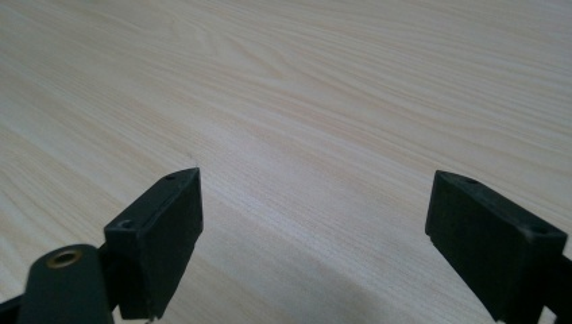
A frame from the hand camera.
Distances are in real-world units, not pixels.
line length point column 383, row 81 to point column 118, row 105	7.3 in.
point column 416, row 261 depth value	5.4 in.
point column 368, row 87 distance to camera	8.4 in.
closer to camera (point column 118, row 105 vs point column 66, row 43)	Point column 118, row 105.
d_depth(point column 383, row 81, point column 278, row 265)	3.3 in.
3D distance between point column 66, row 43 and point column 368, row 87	9.3 in.
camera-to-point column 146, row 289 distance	2.6 in.
